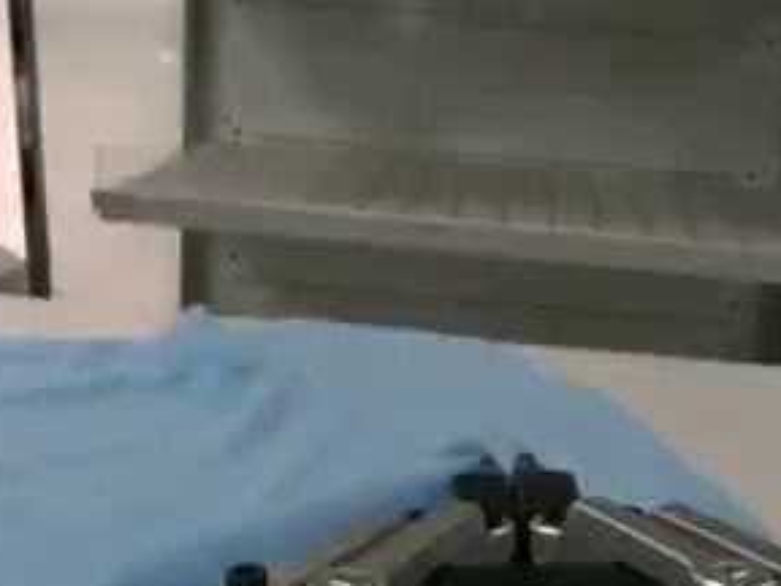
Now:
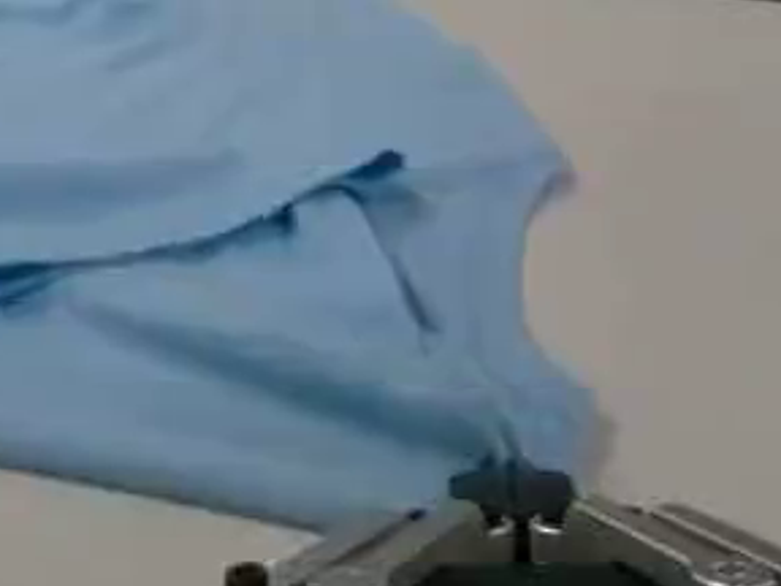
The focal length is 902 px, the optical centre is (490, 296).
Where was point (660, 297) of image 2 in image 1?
out of view
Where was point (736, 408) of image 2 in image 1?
out of view
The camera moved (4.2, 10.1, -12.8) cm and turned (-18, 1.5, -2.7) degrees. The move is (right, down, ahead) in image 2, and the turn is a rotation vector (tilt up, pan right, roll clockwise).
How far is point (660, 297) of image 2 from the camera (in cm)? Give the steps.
Same point in image 1: out of view, so can't triangulate
Depth by eye ≈ 31.5 cm
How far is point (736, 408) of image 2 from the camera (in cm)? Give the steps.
Same point in image 1: out of view, so can't triangulate
Depth by eye ≈ 27.2 cm
